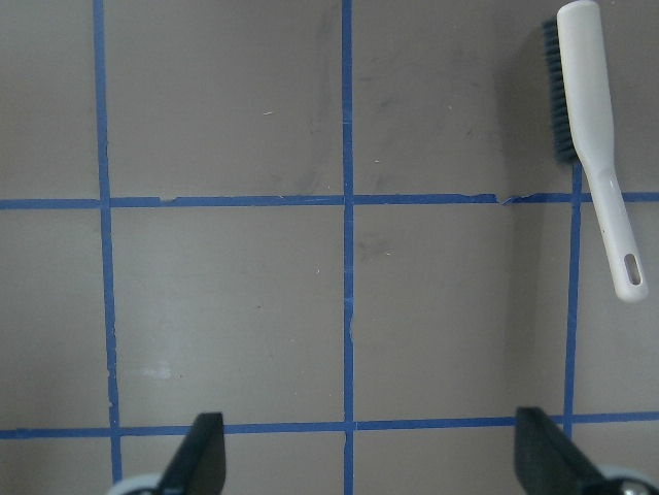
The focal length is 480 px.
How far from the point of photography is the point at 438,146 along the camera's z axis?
485mm

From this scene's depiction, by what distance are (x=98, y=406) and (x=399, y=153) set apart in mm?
406

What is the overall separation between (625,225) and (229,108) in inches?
15.19

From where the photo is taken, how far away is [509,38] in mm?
478

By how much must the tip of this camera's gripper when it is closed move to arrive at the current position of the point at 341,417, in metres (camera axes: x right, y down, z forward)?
(-0.001, 0.120, 0.347)

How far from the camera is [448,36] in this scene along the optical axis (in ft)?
1.561

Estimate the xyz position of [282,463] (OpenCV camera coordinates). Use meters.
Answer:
(-0.051, 0.228, 0.509)

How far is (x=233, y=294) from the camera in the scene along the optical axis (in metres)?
0.491

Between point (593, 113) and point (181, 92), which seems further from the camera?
point (181, 92)

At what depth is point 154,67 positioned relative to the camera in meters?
0.467

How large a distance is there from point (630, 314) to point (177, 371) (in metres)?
0.483

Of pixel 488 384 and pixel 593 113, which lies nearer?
pixel 593 113

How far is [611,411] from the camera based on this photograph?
1.702ft

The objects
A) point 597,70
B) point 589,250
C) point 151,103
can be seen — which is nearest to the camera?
point 597,70

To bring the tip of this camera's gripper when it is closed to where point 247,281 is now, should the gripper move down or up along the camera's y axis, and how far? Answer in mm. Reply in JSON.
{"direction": "up", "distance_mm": 25}

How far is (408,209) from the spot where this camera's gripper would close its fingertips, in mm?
350

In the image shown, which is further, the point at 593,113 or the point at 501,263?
the point at 501,263

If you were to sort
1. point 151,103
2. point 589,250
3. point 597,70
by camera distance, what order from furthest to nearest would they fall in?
point 589,250, point 151,103, point 597,70

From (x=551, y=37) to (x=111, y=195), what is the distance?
0.466 meters

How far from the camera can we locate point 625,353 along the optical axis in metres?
0.513

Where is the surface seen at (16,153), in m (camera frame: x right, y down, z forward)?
(-0.310, -0.095, 0.469)

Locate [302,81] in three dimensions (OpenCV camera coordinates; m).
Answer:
(-0.028, -0.166, 0.474)

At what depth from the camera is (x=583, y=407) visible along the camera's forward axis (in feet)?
1.697

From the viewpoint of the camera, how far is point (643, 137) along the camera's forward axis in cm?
49.2

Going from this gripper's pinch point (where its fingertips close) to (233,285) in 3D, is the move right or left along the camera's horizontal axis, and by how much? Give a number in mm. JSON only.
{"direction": "left", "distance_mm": 112}

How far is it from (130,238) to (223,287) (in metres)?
0.105

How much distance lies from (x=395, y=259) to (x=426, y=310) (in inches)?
2.51
